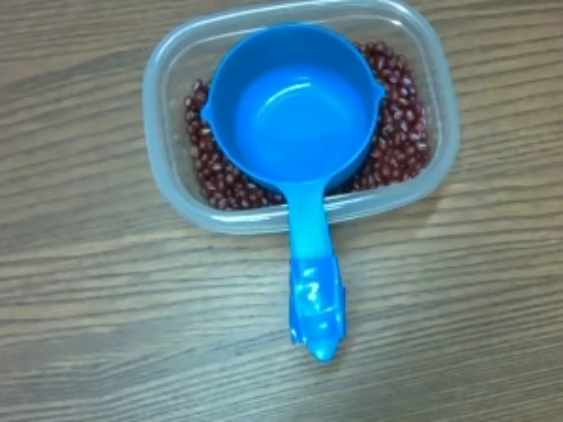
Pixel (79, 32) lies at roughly 0.419 m from the camera.
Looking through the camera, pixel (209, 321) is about 0.376 m away.
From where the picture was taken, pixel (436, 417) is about 0.355 m away.
